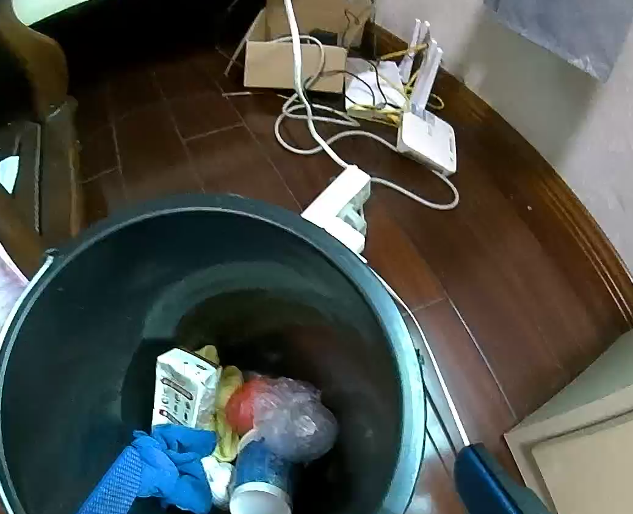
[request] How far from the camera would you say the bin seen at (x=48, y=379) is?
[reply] Maybe 19.1 centimeters.
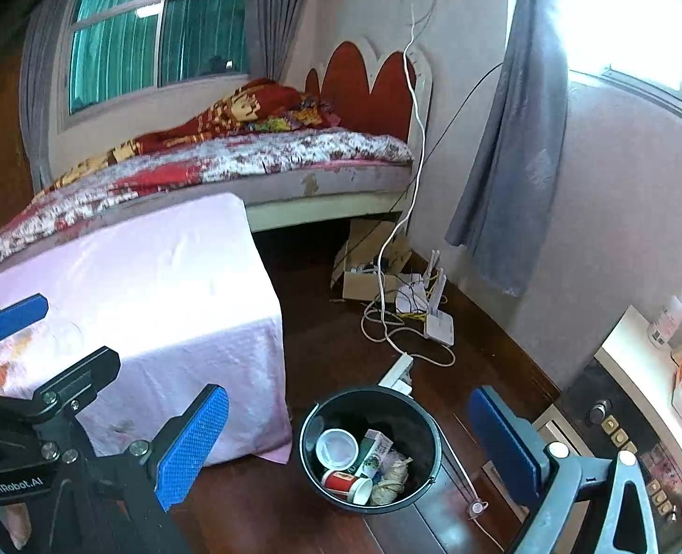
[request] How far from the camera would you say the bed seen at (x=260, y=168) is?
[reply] Maybe 83.1 centimeters.
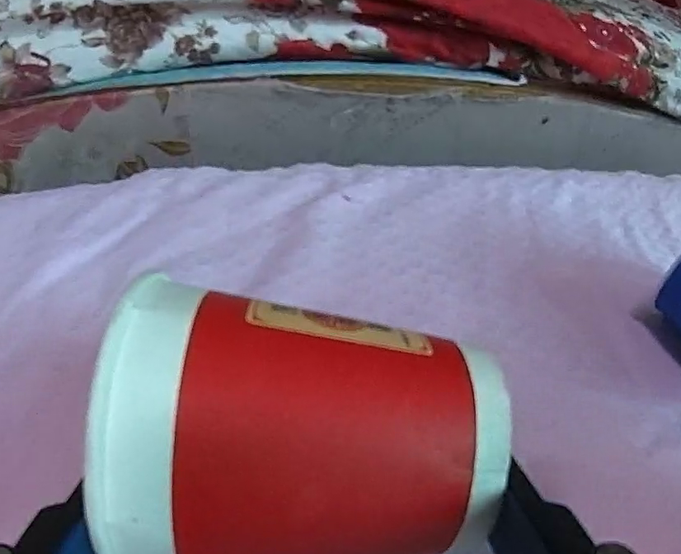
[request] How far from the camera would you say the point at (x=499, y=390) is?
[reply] Maybe 10.1 centimeters.
